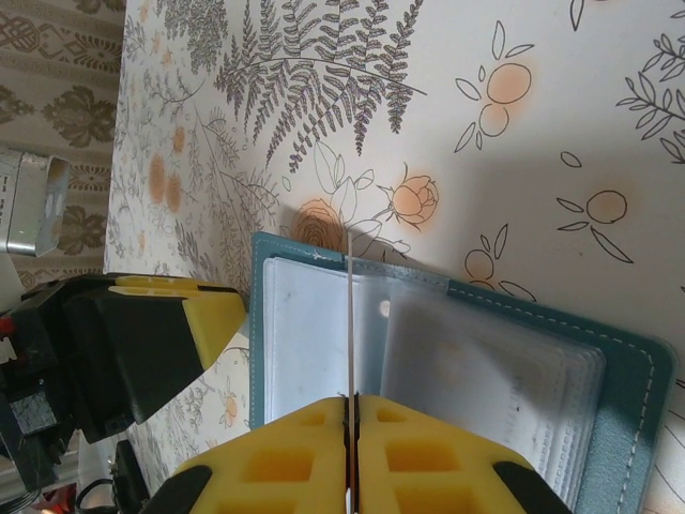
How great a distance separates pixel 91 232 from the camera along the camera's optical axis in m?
0.530

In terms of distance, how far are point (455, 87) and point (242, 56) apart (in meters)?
0.144

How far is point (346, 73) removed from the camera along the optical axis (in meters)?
0.164

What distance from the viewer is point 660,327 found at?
91 millimetres

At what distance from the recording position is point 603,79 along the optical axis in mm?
97

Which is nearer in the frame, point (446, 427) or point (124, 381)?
point (446, 427)

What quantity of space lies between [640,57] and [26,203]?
0.207 m

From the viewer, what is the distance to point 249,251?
8.90 inches

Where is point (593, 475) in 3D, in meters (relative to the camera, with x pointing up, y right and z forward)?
(-0.054, 0.061, 0.101)

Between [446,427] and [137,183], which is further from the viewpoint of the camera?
[137,183]

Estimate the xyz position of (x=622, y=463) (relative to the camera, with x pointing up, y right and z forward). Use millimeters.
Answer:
(-48, 65, 97)

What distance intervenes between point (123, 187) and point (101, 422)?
11.59 inches

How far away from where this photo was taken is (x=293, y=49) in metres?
0.189

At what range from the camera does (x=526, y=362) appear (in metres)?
0.111

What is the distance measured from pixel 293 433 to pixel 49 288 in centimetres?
18.4

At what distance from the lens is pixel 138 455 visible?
0.411 metres

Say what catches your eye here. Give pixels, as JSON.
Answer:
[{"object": "thin pale credit card", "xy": [350, 311]}]

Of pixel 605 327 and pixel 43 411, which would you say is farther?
pixel 43 411
